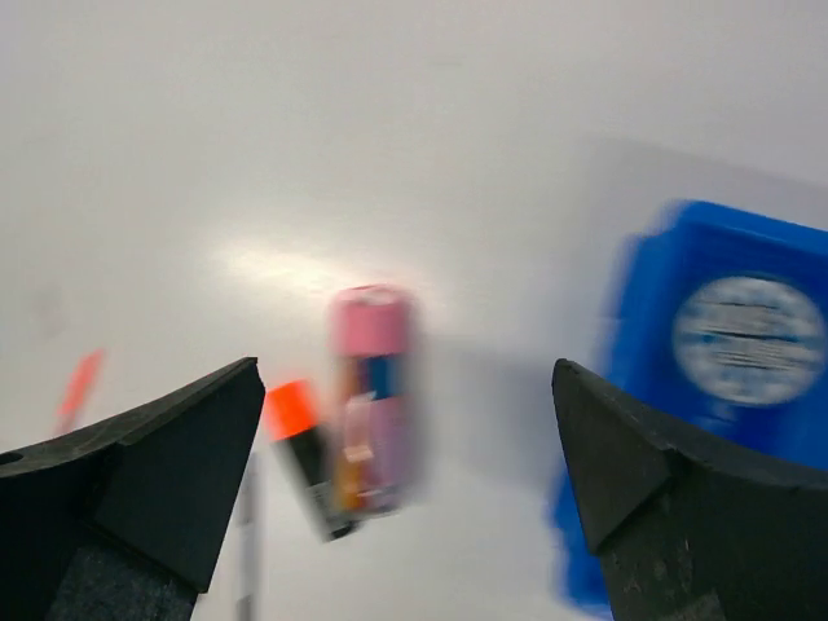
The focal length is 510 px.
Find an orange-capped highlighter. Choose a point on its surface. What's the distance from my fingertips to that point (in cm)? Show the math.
Where the fingertips would meet: at (405, 372), depth ≈ 14.9 cm
Orange-capped highlighter: at (291, 419), depth ≈ 32.5 cm
Forward = object depth − fingertip depth = 32.5 − 14.9 = 17.6 cm
Right of the fingertips ≈ -8.0 cm
Down from the fingertips ≈ 5.3 cm
Straight-line distance = √(forward² + right² + down²) = √(17.6² + (-8.0)² + 5.3²) = 20.0 cm
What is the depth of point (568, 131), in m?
0.32
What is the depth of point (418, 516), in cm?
32.7
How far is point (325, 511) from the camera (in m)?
0.32
